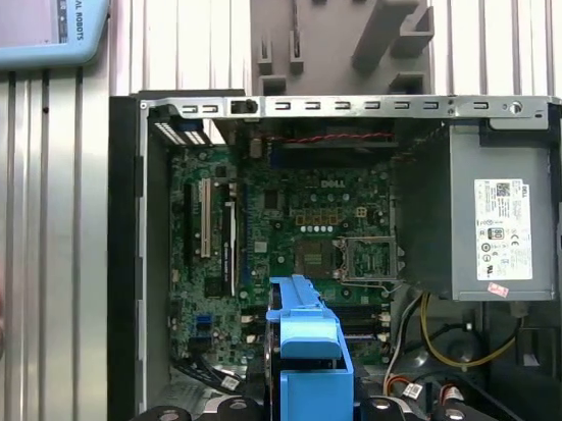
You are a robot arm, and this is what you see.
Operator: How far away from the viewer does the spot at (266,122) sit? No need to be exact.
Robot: From where the picture was taken, the spot at (266,122) is about 312 millimetres away.
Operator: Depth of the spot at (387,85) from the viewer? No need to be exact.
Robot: The distance from the camera to the spot at (387,85) is 474 millimetres.
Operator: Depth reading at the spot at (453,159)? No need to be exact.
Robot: Along the camera's viewing axis, the spot at (453,159) is 314 millimetres out.
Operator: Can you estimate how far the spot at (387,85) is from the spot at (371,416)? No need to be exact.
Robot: From the spot at (371,416) to the spot at (387,85) it is 430 millimetres.
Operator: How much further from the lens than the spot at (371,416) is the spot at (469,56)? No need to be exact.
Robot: The difference in camera distance, the spot at (469,56) minus the spot at (371,416), is 379 millimetres.
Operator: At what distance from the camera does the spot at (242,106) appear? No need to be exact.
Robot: Looking through the camera, the spot at (242,106) is about 300 millimetres away.
